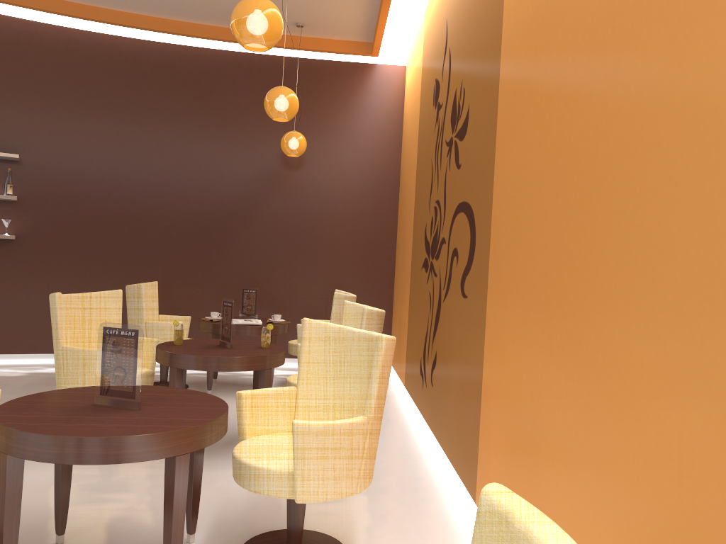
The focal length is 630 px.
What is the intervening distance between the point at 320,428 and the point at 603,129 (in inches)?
58.2

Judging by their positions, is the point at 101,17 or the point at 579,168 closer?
the point at 579,168

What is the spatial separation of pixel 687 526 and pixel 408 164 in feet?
19.5

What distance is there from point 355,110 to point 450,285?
4.18 metres

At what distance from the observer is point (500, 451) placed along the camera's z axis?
2834mm

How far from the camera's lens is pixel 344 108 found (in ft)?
25.5

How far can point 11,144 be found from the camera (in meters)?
6.90

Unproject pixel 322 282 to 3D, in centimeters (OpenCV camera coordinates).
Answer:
(-50, 13, 778)

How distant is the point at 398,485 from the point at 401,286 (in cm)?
349

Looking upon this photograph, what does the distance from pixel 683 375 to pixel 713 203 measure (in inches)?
15.4

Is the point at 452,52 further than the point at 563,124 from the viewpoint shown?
Yes

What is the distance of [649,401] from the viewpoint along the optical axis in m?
1.57

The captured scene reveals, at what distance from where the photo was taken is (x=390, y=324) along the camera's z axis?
309 inches

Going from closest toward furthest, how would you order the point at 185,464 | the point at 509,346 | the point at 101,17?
the point at 185,464
the point at 509,346
the point at 101,17

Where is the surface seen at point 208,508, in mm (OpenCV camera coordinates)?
(-798, 1222, 3239)

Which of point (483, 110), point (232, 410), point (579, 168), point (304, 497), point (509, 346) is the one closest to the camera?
point (579, 168)

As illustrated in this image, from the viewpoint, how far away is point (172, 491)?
2.24 meters

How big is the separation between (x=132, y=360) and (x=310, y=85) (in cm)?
587

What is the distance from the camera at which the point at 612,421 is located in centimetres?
176

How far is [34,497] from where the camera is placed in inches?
128

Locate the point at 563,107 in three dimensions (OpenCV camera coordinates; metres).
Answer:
(0.73, -0.60, 2.28)

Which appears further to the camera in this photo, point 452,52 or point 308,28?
point 308,28

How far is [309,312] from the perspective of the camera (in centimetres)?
777
